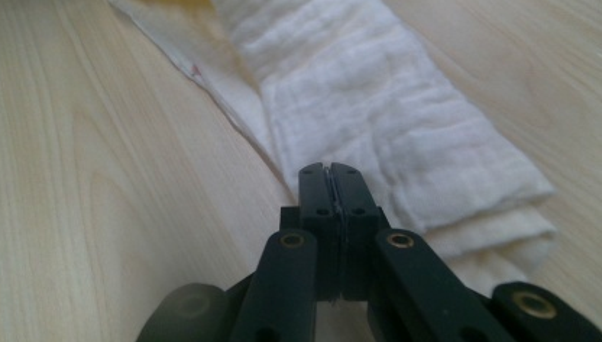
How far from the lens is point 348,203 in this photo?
0.08 meters

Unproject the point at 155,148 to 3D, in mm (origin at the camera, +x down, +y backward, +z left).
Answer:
(-10, -138, 64)

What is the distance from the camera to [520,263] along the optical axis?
0.08 meters

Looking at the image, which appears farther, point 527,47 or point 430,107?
point 527,47

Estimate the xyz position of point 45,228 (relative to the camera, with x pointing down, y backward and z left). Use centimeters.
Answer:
(2.3, -12.6, 10.4)

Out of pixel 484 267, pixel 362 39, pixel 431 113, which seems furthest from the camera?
pixel 362 39

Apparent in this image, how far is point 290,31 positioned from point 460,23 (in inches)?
3.23

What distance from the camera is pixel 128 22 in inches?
7.05

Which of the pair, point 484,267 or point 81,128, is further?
point 81,128

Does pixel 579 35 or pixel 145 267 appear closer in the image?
pixel 145 267

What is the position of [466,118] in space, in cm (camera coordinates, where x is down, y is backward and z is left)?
(-1.7, -10.3, -5.4)

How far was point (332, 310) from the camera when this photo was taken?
98 mm

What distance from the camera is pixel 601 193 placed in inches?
4.28

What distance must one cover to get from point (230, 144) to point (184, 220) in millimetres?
36

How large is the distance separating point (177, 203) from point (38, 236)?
5.8 cm

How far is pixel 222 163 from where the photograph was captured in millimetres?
130

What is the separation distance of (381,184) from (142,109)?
117 mm

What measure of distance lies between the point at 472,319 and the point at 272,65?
5.08 inches

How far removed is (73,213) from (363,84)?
129mm

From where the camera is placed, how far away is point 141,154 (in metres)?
0.14

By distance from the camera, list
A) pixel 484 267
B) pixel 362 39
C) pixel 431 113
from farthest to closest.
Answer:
pixel 362 39, pixel 431 113, pixel 484 267

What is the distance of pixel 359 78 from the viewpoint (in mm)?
126

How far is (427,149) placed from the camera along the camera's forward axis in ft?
0.33
